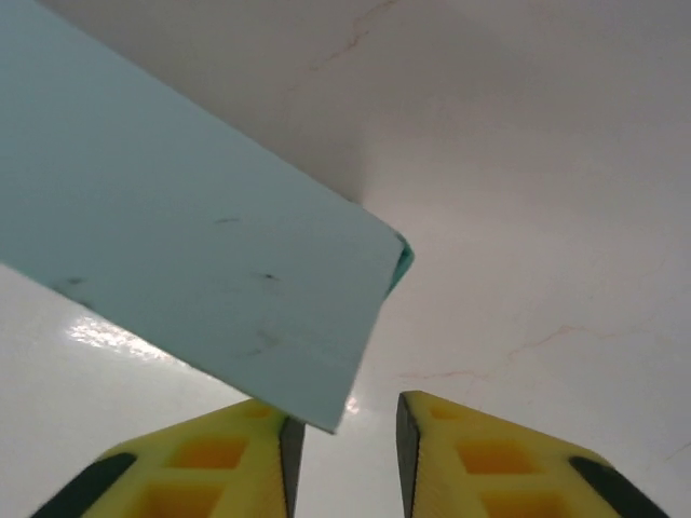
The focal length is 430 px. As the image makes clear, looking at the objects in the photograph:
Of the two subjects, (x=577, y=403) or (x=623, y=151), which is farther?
(x=577, y=403)

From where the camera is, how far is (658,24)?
0.579 ft

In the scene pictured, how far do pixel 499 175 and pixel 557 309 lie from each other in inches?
2.83

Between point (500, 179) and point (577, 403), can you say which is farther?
point (577, 403)

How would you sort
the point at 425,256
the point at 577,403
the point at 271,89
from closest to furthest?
1. the point at 271,89
2. the point at 425,256
3. the point at 577,403

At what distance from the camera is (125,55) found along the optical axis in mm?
164

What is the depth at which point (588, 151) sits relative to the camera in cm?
18.7

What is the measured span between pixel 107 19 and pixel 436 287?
0.173 meters

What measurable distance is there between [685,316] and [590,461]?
0.198 metres

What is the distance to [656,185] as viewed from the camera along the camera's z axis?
19.2cm

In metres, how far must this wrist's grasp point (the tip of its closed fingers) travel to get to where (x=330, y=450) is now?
0.132

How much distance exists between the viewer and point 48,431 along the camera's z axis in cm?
19.7

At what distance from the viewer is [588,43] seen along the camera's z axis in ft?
0.578

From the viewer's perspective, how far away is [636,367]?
8.39 inches

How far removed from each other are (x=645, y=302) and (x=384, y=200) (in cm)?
13.9

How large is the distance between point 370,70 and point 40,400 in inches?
8.20

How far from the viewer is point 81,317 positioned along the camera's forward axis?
0.186 m

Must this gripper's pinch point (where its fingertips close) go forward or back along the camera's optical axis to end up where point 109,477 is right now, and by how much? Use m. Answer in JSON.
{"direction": "back", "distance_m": 0.036}

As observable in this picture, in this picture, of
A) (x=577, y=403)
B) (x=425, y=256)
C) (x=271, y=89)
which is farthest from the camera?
(x=577, y=403)

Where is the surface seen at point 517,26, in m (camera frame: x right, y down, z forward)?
(0.072, -0.096, 0.173)

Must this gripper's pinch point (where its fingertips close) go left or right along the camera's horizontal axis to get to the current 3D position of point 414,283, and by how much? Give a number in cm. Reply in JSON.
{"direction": "right", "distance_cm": 3.1}

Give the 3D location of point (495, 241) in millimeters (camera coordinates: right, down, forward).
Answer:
(69, -8, 193)

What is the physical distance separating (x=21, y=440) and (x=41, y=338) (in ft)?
0.176

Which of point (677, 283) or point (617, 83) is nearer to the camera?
point (617, 83)

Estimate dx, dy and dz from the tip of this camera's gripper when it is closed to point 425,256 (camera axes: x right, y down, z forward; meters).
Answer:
(0.036, -0.035, 0.098)

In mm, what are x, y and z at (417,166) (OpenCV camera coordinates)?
(32, -40, 182)

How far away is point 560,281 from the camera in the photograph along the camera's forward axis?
0.199 m
